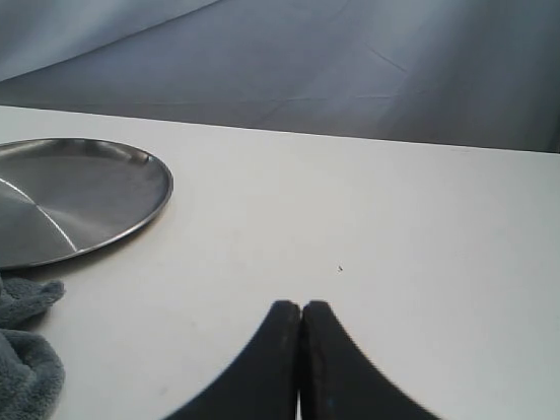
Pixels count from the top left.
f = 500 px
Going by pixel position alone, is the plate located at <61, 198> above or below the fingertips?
In the image, the plate located at <61, 198> is above the fingertips.
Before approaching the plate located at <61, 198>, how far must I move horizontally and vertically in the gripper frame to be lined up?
To center the plate located at <61, 198> on the tool axis, the gripper moves 7.8 inches left and 2.2 inches down.
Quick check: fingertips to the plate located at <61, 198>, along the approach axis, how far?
The fingertips would come level with the plate located at <61, 198> after a forward move of 12.3 inches.
